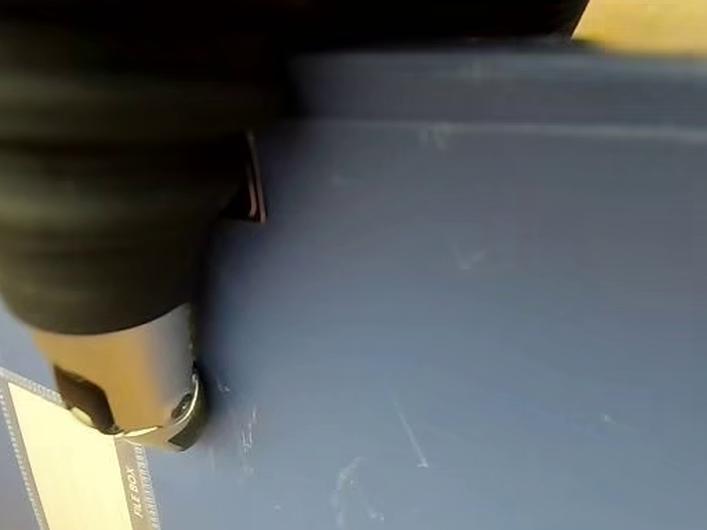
Input: Please report the distance between the lens and point (644, 225). (Unit: mm) Digits only.
Output: 72
Input: How far is point (437, 122) from point (42, 312) in mm? Digits only.
Output: 86
Input: Compute the depth of point (25, 20) in camera coordinates. (Unit: mm) Digits only.
Output: 55
Input: Depth estimate for point (583, 129), please. (Unit: mm) Digits only.
Output: 71
Input: At what distance from the camera does point (528, 145) appear in mm? Digits only.
Output: 74
Input: What is the depth value of point (437, 122) in mm? Digits only.
Output: 76
Input: Does point (42, 312) sit beyond the 37 millimeters mark from the camera?
Output: Yes.
Input: How far is point (89, 331) from where the picture was taken in mm? Digits only.
Output: 88
